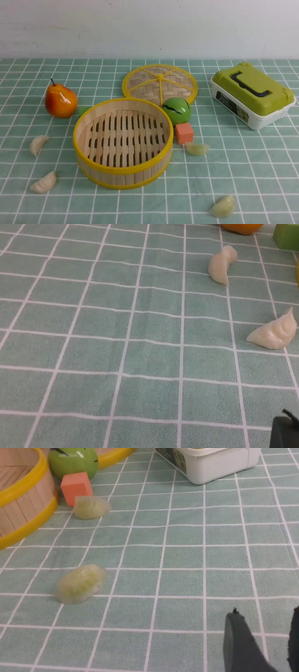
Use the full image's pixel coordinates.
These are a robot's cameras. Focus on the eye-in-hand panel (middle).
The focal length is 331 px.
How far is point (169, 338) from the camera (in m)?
0.293
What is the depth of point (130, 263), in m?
0.369
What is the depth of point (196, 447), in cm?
22.3
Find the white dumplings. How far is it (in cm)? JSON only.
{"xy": [222, 264], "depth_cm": 36.5}
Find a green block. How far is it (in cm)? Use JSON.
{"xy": [291, 234], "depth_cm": 42.4}
